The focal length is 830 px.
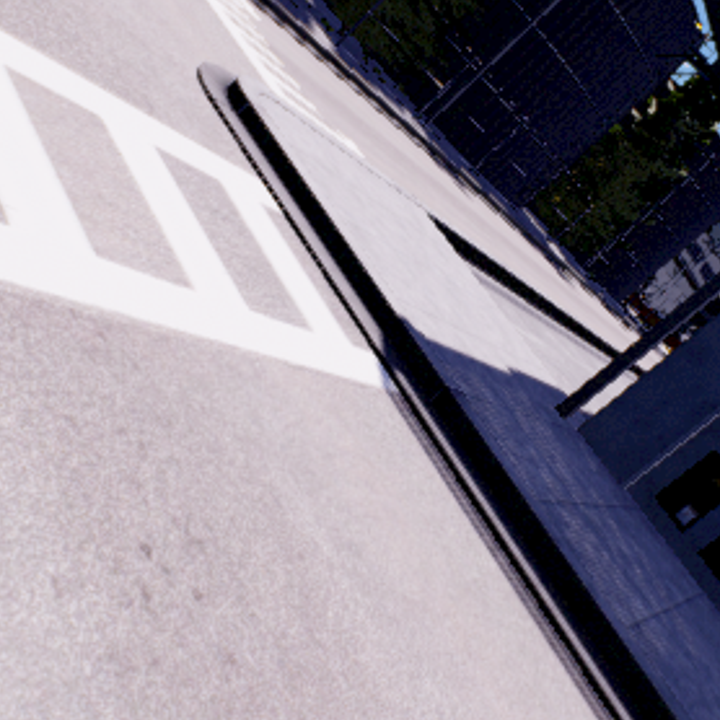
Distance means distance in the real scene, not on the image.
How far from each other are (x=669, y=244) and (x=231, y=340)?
184 feet

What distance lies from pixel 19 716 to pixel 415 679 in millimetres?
2273

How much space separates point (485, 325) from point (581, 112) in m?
30.1

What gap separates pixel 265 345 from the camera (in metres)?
5.85

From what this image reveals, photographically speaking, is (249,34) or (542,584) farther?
(249,34)

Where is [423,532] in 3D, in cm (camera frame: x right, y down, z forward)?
(45, 115, 574)

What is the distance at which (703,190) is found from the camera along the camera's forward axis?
5333 cm

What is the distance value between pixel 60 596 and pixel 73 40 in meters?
5.62

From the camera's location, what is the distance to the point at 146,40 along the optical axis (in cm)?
897

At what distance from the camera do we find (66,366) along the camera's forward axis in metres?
3.97

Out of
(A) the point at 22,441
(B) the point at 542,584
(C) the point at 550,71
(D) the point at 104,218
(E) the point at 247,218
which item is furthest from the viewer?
(C) the point at 550,71

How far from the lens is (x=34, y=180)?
4947mm

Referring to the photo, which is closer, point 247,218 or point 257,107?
point 247,218

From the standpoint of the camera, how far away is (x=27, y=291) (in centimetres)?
414

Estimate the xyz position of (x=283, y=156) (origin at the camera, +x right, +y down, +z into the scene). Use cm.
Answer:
(-81, -226, 907)

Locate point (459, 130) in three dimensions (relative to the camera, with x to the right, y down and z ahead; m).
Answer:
(4.58, -10.44, 36.45)

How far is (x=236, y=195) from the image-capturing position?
25.2 feet

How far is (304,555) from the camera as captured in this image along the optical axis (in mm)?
4410

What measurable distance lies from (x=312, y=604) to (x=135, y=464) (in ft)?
3.59

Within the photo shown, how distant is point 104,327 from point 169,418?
599 millimetres

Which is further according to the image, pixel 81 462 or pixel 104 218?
pixel 104 218

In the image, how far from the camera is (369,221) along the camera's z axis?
396 inches

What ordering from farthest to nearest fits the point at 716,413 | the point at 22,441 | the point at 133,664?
the point at 716,413, the point at 22,441, the point at 133,664
